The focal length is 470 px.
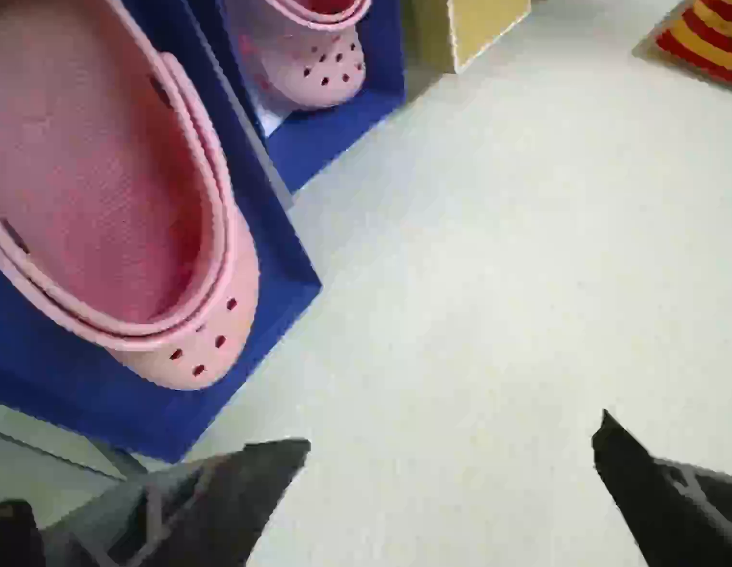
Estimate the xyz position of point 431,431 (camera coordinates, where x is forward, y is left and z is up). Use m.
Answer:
(0.317, -0.043, -0.103)

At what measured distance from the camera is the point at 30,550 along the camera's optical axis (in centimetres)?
5.8

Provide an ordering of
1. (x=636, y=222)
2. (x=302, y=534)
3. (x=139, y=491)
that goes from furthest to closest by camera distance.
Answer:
1. (x=636, y=222)
2. (x=302, y=534)
3. (x=139, y=491)

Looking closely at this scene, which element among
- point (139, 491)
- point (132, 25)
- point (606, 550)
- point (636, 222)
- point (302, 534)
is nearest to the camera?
point (139, 491)

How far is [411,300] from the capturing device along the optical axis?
15.10 inches

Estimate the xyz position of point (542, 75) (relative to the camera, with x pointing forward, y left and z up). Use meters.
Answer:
(0.538, -0.204, 0.253)

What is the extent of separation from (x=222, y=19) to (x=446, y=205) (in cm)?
24.1

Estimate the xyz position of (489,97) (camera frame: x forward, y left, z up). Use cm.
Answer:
(52.4, -13.5, 21.4)

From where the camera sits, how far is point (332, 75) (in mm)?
416

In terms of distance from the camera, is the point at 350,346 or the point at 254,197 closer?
the point at 254,197

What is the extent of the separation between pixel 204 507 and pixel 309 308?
1.039 ft

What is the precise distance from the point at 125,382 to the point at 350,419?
5.77 inches

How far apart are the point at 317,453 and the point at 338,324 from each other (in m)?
0.105

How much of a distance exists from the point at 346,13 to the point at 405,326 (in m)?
0.236

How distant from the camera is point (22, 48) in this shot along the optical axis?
0.532ft

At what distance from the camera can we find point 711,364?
30.0 cm

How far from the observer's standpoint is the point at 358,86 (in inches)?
17.37

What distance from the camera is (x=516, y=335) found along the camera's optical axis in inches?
13.64

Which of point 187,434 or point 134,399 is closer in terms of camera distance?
point 134,399

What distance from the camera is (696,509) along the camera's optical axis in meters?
0.063

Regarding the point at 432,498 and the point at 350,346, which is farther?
the point at 350,346

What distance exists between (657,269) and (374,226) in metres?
0.251

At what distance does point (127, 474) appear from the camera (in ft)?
0.974
